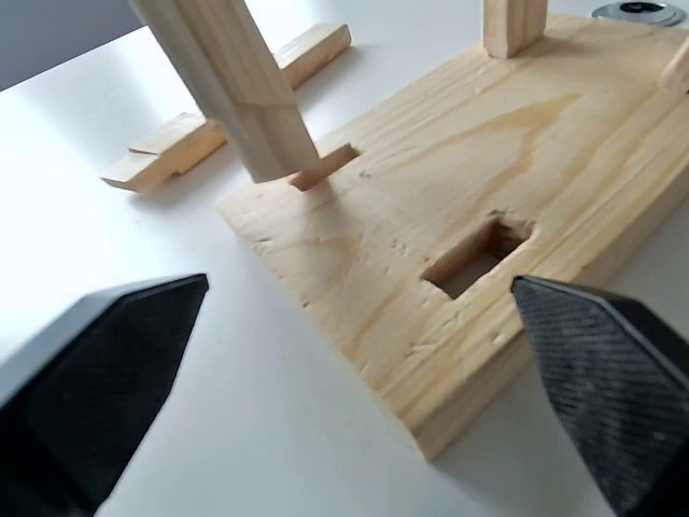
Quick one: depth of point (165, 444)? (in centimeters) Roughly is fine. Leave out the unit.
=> 11
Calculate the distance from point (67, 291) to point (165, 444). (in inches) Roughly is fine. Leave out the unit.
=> 5
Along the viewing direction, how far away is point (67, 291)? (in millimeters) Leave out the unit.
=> 177
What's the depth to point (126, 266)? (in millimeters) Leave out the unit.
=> 179
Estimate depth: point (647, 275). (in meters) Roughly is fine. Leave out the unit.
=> 0.12
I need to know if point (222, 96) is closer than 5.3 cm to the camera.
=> no
